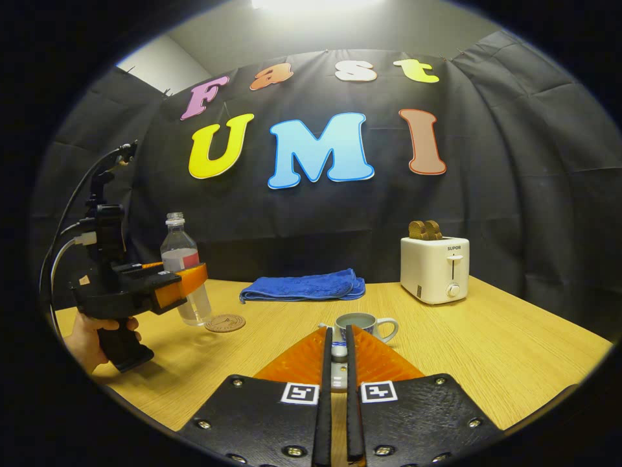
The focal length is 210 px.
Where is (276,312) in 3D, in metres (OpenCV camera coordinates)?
(-0.082, 0.203, 0.437)

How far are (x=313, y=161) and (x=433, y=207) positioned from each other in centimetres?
42.4

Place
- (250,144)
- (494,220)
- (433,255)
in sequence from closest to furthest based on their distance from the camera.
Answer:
(433,255) → (494,220) → (250,144)

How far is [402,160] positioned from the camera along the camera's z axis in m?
0.59

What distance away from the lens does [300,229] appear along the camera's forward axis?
647mm

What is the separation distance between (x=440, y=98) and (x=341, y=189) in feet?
2.12

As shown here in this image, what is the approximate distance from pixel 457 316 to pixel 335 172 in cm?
55.7

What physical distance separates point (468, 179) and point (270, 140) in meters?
0.72

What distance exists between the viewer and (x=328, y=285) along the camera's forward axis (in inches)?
21.49

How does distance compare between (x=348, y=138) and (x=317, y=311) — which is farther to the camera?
(x=348, y=138)

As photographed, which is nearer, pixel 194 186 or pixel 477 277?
pixel 477 277

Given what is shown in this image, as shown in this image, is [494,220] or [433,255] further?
[494,220]

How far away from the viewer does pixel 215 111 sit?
73.0 cm

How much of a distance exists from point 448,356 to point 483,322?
134mm

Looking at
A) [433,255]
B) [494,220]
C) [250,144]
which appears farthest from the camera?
[250,144]

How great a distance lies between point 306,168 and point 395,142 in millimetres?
319

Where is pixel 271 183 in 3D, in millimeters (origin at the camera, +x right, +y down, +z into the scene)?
(-131, -184, 656)

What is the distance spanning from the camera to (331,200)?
62.5 centimetres

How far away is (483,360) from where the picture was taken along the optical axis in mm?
149

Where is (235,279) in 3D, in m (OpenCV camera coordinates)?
(-0.285, 0.192, 0.721)

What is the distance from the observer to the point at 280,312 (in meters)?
0.43

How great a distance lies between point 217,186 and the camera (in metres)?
0.69

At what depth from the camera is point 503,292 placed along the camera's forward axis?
332 millimetres
